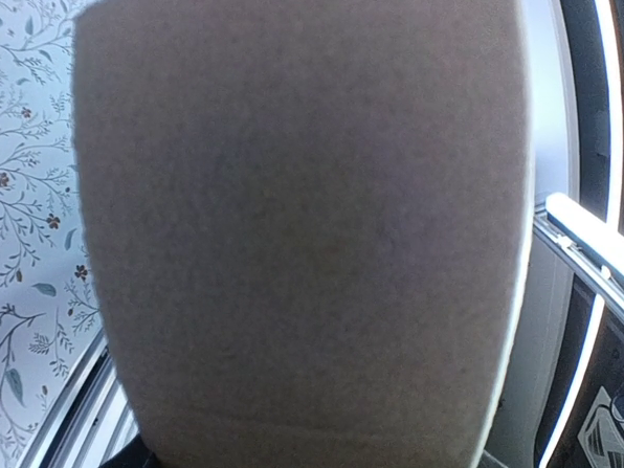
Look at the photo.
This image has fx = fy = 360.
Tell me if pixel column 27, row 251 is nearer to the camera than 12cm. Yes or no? no
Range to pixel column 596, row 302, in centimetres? 229.1cm
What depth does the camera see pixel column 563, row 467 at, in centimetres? 272.9cm
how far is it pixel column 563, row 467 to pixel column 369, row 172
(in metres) 4.711m
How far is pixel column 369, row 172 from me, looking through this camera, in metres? 0.043m
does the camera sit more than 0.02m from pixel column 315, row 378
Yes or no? yes
